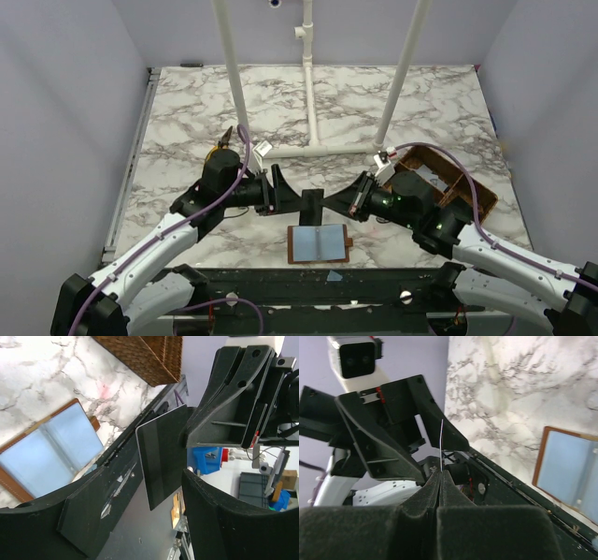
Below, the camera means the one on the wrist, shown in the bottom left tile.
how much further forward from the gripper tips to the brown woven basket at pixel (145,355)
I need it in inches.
11.7in.
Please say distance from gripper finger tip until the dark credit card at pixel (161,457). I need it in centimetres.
2.0cm.
